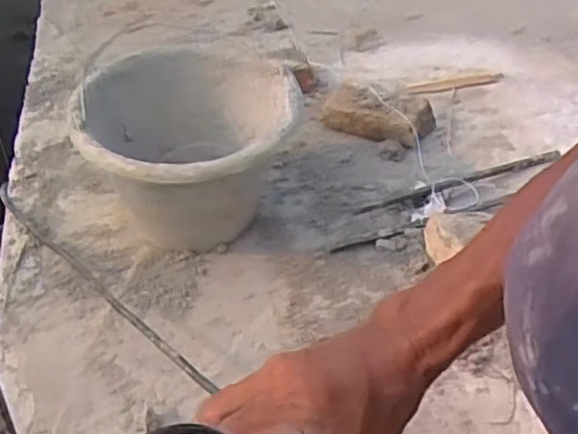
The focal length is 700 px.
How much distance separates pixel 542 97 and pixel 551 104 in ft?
0.080

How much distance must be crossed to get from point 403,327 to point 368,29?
3.225ft

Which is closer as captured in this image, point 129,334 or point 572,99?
point 129,334

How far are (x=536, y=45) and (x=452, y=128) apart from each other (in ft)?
1.077

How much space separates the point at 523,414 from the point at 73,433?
1.319 ft

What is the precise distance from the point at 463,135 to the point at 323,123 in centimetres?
19.8

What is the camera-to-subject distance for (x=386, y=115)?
3.258 feet

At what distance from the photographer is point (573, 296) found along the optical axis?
0.690 ft

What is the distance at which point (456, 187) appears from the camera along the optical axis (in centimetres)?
89.9

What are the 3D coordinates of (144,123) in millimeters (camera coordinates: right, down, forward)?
(-182, -119, 879)

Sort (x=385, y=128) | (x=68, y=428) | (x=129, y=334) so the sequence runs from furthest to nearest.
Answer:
(x=385, y=128) → (x=129, y=334) → (x=68, y=428)

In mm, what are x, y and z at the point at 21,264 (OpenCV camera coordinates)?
(-307, 54, 788)

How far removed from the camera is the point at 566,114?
107.6 centimetres

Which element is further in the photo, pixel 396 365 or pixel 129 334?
pixel 129 334

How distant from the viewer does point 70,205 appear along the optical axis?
35.00 inches

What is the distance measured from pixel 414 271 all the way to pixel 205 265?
23.3 centimetres

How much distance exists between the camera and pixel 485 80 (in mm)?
1147

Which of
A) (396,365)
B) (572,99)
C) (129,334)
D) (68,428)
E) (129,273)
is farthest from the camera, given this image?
(572,99)

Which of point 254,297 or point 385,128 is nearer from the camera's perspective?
point 254,297

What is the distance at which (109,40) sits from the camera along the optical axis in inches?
52.86

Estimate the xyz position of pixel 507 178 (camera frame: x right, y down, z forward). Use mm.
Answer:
(278, -49, 928)

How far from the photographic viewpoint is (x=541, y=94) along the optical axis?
1.126 meters

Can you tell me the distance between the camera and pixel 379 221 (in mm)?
848
